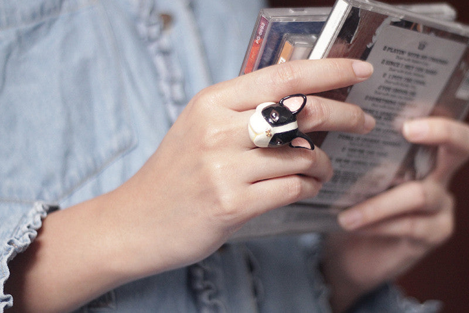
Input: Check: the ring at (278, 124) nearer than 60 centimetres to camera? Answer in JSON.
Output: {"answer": true}
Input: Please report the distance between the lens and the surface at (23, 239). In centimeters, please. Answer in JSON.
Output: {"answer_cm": 32.0}
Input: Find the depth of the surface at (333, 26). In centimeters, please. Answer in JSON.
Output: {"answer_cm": 31.3}
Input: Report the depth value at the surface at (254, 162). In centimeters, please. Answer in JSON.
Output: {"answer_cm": 30.2}
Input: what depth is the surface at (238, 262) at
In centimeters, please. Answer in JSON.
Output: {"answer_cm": 42.2}
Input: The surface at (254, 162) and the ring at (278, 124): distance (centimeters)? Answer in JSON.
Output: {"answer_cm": 2.8}
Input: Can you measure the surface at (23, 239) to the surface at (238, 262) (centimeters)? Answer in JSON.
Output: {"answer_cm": 16.7}
